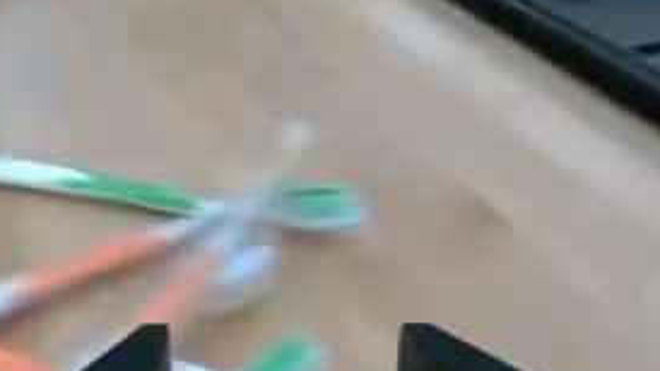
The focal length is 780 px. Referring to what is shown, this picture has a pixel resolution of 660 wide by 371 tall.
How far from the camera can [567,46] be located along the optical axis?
0.460m

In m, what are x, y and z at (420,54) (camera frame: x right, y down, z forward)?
(0.049, -0.075, 0.464)

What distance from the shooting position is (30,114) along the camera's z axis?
1.234ft

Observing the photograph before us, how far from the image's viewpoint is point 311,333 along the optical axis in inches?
10.60

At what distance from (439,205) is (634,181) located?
9.2 centimetres

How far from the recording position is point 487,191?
351 mm

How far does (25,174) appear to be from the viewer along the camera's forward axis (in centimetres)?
32.1

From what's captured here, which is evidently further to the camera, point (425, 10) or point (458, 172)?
point (425, 10)

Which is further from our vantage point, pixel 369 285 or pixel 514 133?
pixel 514 133

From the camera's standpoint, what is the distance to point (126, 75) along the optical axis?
41.7 cm

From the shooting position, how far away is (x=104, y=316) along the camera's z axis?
0.262 meters

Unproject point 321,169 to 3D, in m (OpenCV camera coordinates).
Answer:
(-0.005, -0.007, 0.356)

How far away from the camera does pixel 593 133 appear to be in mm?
400

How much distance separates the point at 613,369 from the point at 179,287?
0.145 m

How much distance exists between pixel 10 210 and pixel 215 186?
8.7 centimetres

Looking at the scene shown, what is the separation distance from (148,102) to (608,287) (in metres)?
0.229

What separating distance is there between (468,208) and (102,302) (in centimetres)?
15.8

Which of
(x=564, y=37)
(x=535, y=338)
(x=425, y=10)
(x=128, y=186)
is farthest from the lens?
(x=425, y=10)

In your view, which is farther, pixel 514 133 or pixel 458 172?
pixel 514 133

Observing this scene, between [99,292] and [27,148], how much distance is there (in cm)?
11.4

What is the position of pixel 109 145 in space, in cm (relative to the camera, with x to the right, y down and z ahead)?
(-10.4, -1.9, 35.9)

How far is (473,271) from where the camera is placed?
0.306 metres

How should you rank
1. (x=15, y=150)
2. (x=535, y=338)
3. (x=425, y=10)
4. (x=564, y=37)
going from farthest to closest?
1. (x=425, y=10)
2. (x=564, y=37)
3. (x=15, y=150)
4. (x=535, y=338)
